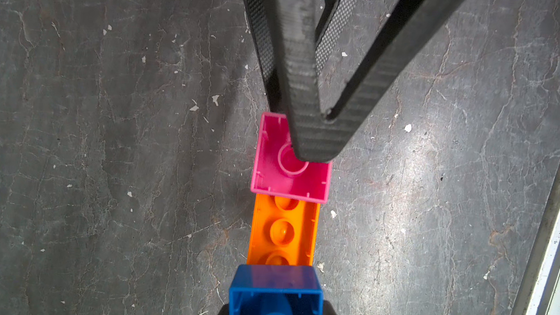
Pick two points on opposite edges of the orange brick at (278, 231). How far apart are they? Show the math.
Physical size ≈ 3.1 cm
Opposite edges: (251, 228), (315, 237)
Size in pixels = √((315 - 251)² + (237 - 228)²) = 65 px
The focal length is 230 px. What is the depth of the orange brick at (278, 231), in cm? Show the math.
Distance from the camera = focal length × physical size / size in pixels = 230 × 3.1 / 65 = 11.0 cm
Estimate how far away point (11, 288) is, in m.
0.26
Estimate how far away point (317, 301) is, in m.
0.08
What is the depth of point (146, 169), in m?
0.25
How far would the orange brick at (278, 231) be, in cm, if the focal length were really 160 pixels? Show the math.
Distance from the camera = focal length × physical size / size in pixels = 160 × 3.1 / 65 = 7.6 cm
